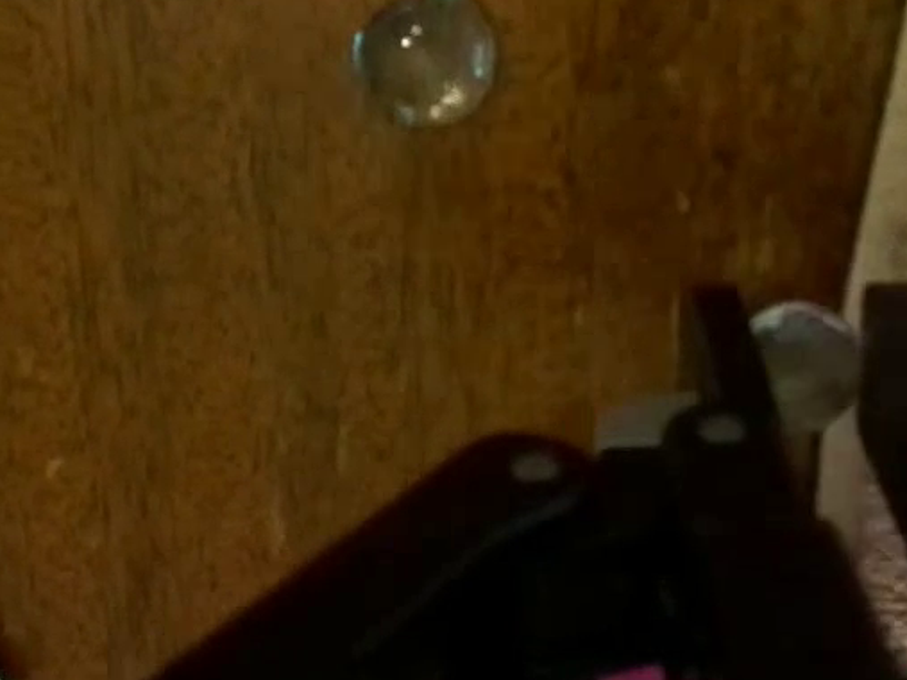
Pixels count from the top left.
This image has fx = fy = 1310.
(1) Is the glassy pebble at (426, 42)'s width under 50 mm?
Solution: yes
